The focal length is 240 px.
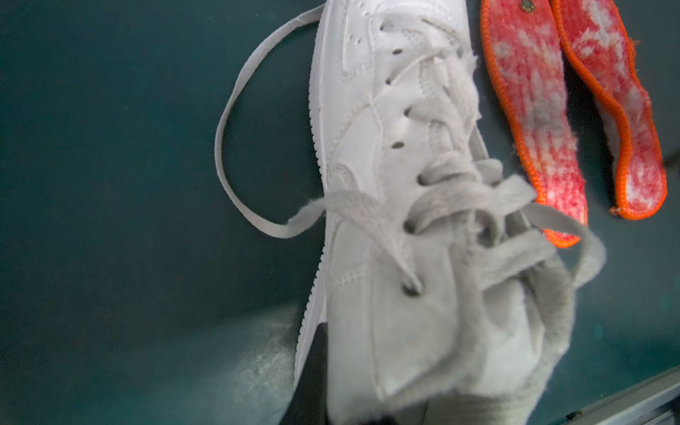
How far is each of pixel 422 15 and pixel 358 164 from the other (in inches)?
3.04

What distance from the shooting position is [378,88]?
0.323ft

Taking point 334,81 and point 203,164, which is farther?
point 203,164

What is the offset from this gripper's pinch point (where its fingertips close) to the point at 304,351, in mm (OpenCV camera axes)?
(-18, 24, 37)

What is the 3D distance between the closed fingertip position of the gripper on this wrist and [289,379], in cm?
8.3

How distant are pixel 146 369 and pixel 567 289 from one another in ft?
0.651

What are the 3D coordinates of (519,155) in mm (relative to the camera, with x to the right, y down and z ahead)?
(149, -40, 195)

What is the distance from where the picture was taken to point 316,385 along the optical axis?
0.066m

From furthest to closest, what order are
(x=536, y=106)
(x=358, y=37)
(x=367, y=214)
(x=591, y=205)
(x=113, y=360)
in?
(x=591, y=205) → (x=536, y=106) → (x=113, y=360) → (x=358, y=37) → (x=367, y=214)

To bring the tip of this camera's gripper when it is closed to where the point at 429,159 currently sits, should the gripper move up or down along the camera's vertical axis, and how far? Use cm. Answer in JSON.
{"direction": "up", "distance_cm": 6.6}

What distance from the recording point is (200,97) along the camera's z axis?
15.1cm

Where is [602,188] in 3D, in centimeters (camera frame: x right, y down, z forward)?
(23.9, -1.6, 21.3)

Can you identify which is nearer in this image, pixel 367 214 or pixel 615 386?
pixel 367 214

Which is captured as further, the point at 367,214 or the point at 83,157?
the point at 83,157

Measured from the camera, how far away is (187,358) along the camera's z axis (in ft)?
0.465

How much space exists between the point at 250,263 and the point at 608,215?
30.6 cm

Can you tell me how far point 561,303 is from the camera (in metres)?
0.063

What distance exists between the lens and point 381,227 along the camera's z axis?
7.8 cm

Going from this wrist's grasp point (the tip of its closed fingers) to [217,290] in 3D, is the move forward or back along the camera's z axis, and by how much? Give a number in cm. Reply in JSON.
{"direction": "forward", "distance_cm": 5.2}

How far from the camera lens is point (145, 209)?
0.464 ft

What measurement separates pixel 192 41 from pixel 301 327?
18.4 cm

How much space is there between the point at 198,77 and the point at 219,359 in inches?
6.54

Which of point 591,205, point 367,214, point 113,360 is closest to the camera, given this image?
point 367,214

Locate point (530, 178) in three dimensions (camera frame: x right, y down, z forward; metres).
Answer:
(0.158, -0.022, 0.193)

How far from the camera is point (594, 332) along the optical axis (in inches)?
7.97

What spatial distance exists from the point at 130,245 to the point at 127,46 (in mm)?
114

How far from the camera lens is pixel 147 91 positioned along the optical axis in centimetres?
14.6
